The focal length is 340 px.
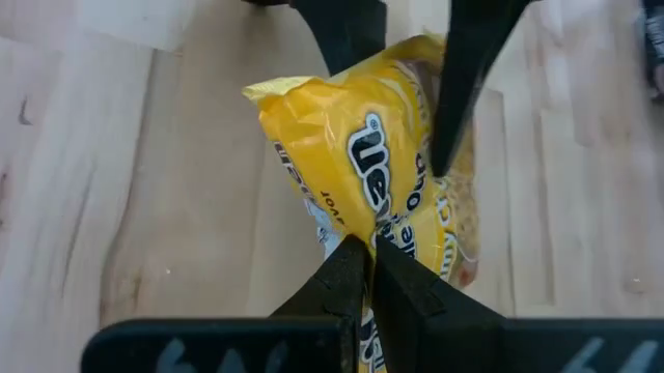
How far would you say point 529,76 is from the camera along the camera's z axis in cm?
27.3

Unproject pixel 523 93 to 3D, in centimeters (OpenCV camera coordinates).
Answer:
(15.0, -7.6, 26.5)

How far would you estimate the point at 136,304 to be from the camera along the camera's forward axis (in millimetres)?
132

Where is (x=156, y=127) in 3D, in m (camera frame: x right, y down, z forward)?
(-0.078, -0.027, 0.146)

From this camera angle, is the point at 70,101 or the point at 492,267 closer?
the point at 70,101

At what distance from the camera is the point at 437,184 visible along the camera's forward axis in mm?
122

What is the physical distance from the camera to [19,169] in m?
0.124

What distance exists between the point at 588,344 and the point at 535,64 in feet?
1.009

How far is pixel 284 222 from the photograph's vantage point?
16.4cm

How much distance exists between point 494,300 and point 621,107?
0.871ft

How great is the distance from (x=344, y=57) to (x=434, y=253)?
78 millimetres

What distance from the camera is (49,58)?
0.134 metres

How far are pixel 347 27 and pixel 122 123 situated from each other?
0.101 metres

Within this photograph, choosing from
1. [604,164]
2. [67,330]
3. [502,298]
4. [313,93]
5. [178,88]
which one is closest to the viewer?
[313,93]

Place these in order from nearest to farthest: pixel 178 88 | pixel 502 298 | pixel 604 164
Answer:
1. pixel 178 88
2. pixel 502 298
3. pixel 604 164

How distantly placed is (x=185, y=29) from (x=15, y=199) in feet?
0.327

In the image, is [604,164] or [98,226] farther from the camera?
[604,164]

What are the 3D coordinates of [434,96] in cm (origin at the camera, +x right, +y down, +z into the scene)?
(3.5, -3.3, 11.9)

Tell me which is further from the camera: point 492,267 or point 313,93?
point 492,267

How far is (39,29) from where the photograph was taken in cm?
13.4

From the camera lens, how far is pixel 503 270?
22.1cm

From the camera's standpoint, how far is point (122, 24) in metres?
0.148

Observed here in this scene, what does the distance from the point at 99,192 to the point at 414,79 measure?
0.129 meters

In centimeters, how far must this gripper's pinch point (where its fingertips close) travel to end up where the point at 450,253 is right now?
3.6

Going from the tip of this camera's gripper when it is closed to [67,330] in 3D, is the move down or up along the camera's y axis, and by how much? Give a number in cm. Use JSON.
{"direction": "down", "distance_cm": 3.3}

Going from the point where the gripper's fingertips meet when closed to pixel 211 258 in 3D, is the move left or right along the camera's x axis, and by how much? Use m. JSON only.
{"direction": "left", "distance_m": 0.064}

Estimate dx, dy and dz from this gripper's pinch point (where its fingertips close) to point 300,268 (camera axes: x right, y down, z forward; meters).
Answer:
(-0.027, 0.020, 0.054)
